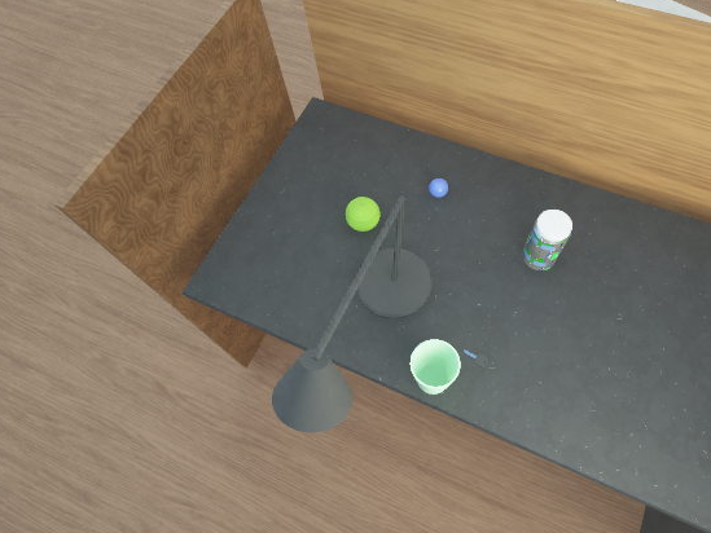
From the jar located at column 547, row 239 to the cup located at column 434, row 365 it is 32 cm.
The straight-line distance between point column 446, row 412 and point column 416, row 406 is 76 cm.
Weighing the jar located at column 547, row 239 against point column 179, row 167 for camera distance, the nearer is the jar located at column 547, row 239.
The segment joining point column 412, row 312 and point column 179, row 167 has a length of 58 cm.
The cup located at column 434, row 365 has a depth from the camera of 98 cm.
